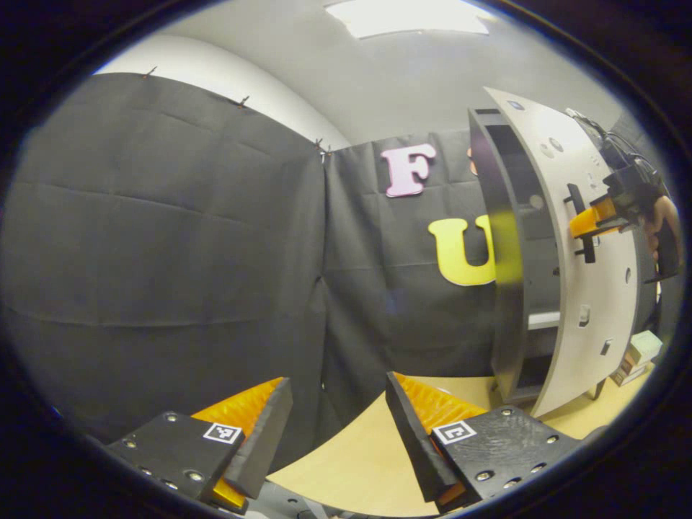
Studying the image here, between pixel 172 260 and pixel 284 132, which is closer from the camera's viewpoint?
pixel 172 260

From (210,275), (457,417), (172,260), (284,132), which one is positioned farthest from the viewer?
(284,132)

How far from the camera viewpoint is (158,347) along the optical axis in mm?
437

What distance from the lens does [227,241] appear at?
71.9 centimetres

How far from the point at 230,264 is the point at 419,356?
2.861ft

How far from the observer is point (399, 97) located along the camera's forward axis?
1831 mm

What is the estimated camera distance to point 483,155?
560 millimetres

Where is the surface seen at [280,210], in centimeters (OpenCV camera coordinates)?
(-29.0, -24.8, 96.7)

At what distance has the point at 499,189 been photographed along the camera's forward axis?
505mm

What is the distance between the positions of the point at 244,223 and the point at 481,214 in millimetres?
1002

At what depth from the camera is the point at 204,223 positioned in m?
0.647

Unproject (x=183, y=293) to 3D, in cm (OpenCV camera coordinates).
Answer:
(-47.5, 11.1, 54.8)

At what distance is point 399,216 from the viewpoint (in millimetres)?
1062

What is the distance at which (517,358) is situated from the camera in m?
0.391

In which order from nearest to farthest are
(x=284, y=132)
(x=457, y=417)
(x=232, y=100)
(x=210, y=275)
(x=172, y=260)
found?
(x=457, y=417)
(x=172, y=260)
(x=210, y=275)
(x=232, y=100)
(x=284, y=132)

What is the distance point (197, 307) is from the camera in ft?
1.894

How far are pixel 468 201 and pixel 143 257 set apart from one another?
1273 mm

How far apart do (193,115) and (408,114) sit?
7.686 ft

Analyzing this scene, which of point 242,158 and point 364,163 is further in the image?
point 364,163

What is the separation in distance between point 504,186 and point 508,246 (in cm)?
18.5

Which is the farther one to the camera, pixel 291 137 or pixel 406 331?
pixel 291 137

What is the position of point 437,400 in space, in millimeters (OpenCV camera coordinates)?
(52, 89, 98)

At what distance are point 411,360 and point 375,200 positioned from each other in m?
0.889
